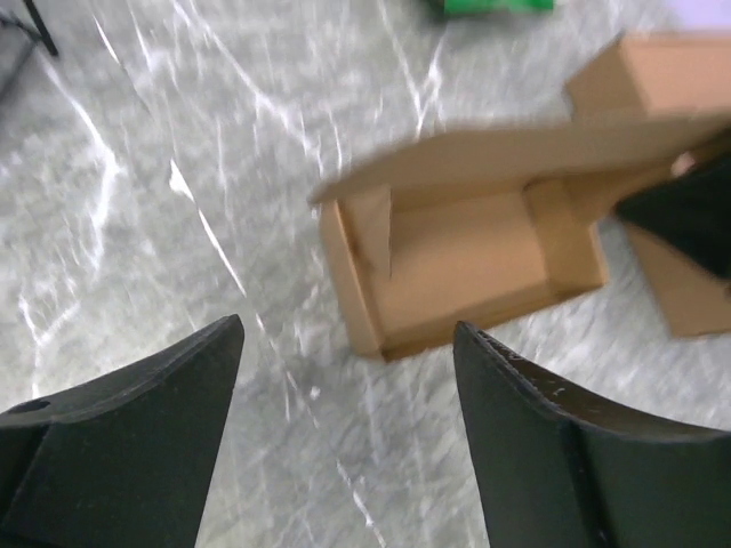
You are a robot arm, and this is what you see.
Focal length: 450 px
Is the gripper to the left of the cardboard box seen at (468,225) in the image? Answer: Yep
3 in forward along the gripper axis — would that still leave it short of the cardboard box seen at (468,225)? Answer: Yep
